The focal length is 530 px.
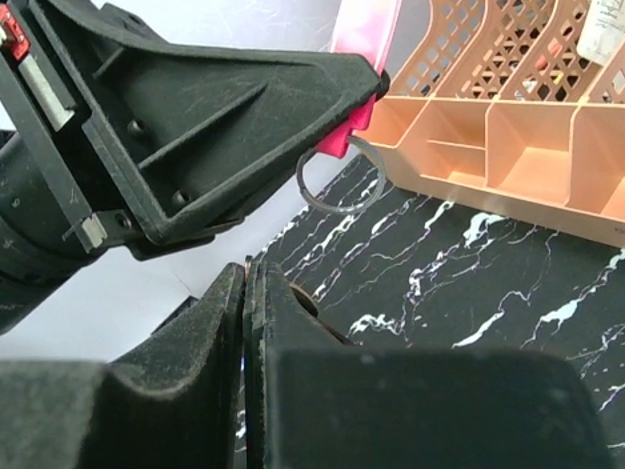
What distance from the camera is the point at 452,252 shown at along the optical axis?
51.5 centimetres

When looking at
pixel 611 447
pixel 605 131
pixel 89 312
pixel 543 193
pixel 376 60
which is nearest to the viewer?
pixel 611 447

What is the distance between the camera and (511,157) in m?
0.480

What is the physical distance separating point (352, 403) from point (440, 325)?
0.463m

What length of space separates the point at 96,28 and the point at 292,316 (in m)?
0.127

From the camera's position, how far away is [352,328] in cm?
54.8

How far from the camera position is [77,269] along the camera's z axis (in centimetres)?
21.4

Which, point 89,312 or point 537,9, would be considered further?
point 89,312

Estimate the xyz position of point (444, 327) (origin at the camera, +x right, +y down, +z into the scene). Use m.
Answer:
(0.115, 0.081, 0.474)

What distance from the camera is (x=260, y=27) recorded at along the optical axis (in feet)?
2.096

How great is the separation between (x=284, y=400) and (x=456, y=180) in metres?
0.537

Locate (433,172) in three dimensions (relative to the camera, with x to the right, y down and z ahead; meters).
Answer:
(0.124, -0.064, 0.545)

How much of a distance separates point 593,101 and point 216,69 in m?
0.331

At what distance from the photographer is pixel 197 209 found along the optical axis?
16.4cm

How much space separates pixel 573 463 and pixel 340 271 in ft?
1.910

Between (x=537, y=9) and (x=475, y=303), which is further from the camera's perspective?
(x=537, y=9)

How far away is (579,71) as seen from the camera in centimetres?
49.7

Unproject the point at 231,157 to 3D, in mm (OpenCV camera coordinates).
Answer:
(-27, -25, 170)

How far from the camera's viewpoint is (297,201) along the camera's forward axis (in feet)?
2.480

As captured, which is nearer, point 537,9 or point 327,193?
point 537,9

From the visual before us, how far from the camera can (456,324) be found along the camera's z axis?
0.467 metres

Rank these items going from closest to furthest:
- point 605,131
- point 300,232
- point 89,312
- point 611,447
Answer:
point 611,447 < point 605,131 < point 300,232 < point 89,312

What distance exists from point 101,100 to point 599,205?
393 mm
